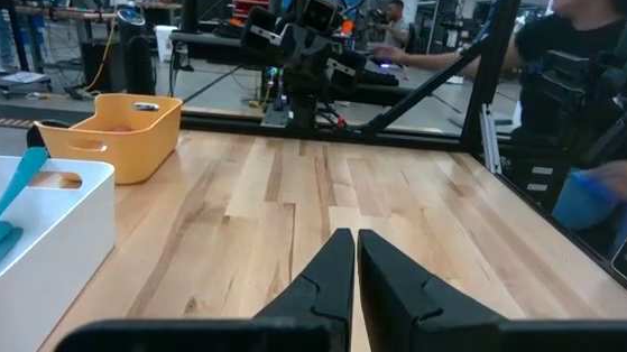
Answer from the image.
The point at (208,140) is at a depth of 69.2 centimeters.
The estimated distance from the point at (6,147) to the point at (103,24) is 220.2 centimeters.
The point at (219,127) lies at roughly 74.8 centimeters from the camera.
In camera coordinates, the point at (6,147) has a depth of 260.4 centimeters.
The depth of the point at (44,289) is 25.6 centimeters.
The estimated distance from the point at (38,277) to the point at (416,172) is 54.9 centimeters.
